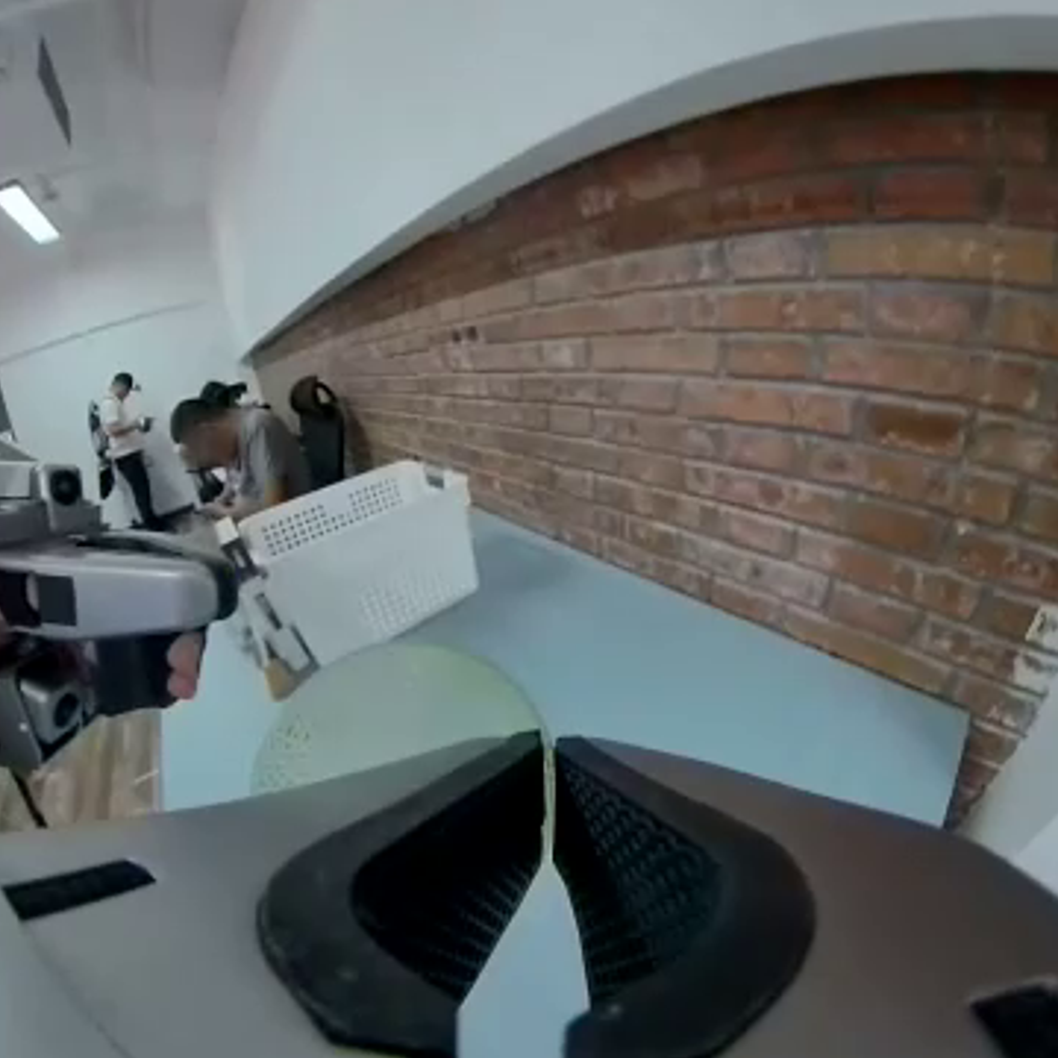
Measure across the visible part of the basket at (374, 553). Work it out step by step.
True size ≈ 32.2 cm
Edges: (272, 596), (466, 519)
Apparent size = √((466 − 272)² + (596 − 519)²) = 209 px
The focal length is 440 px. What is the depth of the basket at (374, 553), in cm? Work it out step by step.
Distance from the camera = focal length × true size ÷ apparent size = 440 × 32.2 ÷ 209 = 67.8 cm
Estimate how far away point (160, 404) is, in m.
3.479
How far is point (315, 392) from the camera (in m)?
1.664
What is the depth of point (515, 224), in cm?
70.9
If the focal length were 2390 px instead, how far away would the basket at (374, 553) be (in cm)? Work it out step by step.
Distance from the camera = focal length × true size ÷ apparent size = 2390 × 32.2 ÷ 209 = 368.2 cm
